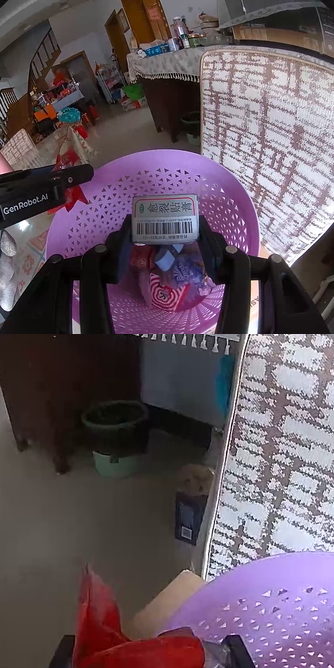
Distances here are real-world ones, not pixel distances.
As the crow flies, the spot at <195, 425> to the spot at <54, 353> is 2.4 ft.
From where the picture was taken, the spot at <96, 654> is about 0.3 ft away.
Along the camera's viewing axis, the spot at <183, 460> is 5.2 ft out.
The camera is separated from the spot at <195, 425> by 5.3 ft.
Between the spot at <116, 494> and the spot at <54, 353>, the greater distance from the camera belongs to the spot at <116, 494>.
